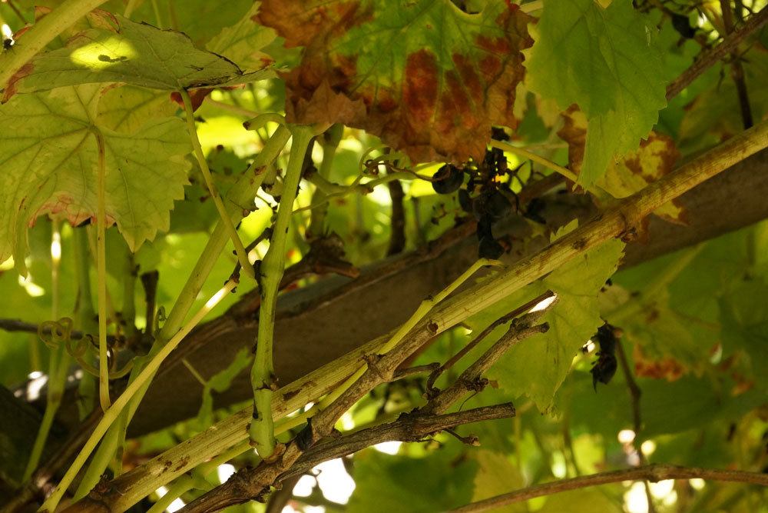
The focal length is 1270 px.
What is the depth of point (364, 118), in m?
0.558
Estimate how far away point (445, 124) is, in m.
0.569
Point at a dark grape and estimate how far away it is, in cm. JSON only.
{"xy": [604, 356], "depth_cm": 73.2}
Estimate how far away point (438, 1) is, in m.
0.569
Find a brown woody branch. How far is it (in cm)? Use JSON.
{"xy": [394, 433], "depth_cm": 57.1}
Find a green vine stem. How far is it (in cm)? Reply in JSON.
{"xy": [188, 295], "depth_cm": 58.6}
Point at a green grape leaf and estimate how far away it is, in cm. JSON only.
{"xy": [563, 320], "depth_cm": 62.5}
